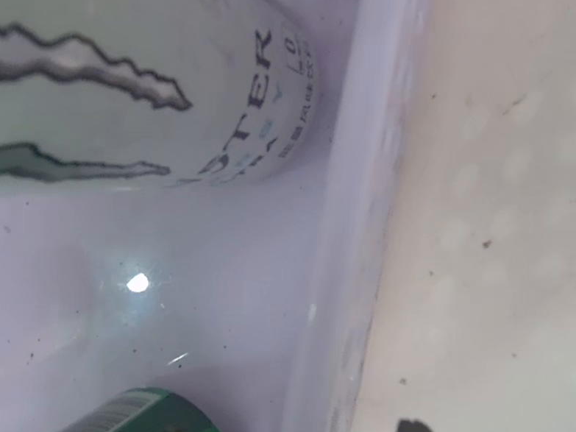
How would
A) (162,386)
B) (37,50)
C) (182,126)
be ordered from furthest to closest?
(162,386) > (182,126) > (37,50)

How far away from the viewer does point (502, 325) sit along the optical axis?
0.137 m

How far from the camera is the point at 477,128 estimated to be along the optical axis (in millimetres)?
135

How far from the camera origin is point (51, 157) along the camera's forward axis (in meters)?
0.070

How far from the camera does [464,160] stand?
0.137 metres

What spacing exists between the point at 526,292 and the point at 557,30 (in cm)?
6.5

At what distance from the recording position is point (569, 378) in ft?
0.433

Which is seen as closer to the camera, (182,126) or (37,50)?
(37,50)

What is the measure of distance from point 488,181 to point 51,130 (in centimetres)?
11.1

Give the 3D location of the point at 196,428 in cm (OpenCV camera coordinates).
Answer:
(-2.8, 6.1, 16.0)

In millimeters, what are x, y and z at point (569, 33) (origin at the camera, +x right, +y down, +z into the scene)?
(73, -45, 125)

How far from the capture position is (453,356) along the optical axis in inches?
5.60

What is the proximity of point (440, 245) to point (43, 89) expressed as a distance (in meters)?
0.112

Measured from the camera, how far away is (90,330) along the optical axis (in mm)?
190

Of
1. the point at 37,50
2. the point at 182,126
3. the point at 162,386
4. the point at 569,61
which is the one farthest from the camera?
the point at 162,386

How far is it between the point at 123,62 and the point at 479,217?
4.10 inches

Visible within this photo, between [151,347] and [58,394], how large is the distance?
0.049 metres

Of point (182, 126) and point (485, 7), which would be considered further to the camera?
point (485, 7)

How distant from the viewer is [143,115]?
0.079 meters

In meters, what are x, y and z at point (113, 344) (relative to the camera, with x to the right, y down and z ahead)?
(-0.064, 0.043, 0.187)

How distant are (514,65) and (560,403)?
0.084m

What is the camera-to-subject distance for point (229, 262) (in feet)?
0.547

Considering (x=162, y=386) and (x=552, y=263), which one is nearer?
(x=552, y=263)
